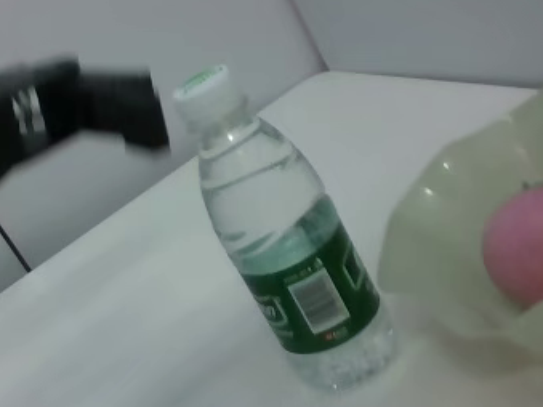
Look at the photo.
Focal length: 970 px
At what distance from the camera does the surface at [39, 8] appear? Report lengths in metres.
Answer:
0.853 m
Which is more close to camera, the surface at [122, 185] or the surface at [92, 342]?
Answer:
the surface at [92, 342]
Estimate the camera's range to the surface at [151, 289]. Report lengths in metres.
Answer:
0.720 m
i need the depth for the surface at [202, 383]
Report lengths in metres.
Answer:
0.578 m
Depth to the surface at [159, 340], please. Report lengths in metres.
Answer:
0.646 m
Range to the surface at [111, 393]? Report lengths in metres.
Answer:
0.616 m
